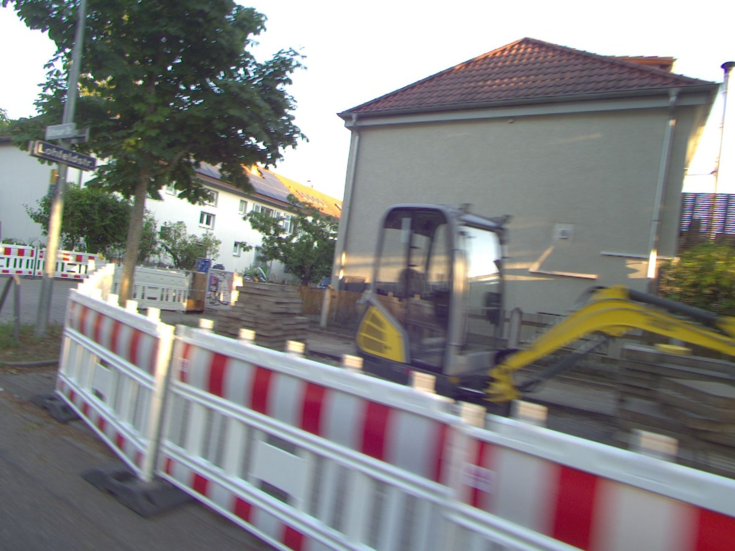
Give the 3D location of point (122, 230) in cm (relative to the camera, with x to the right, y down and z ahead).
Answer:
(-958, -167, 1804)

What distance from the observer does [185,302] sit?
41.8ft

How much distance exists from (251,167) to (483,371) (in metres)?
7.69

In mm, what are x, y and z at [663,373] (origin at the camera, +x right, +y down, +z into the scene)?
(2852, 911, 4269)

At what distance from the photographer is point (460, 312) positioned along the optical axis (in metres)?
4.24

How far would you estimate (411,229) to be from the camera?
15.4ft

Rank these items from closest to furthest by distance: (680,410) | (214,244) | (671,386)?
(680,410)
(671,386)
(214,244)

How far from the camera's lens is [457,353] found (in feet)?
14.0

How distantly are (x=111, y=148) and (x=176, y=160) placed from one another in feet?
3.93

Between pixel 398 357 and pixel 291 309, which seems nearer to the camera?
pixel 398 357

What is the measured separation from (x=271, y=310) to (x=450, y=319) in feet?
11.6

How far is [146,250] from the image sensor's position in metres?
21.0

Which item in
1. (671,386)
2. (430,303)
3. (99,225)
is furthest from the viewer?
(99,225)

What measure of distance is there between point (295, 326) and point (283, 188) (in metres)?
28.9

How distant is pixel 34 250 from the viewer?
756 inches

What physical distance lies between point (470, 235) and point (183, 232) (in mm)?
24400

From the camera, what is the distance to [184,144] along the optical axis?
812 centimetres

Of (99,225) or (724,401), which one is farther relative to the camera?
(99,225)

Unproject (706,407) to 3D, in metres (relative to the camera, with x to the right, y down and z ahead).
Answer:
(2.46, 0.92, 3.20)

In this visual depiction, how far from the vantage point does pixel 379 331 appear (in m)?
4.97

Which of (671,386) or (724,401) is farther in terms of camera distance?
(671,386)

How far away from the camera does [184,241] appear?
21.2m

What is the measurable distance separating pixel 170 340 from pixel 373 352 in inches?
166
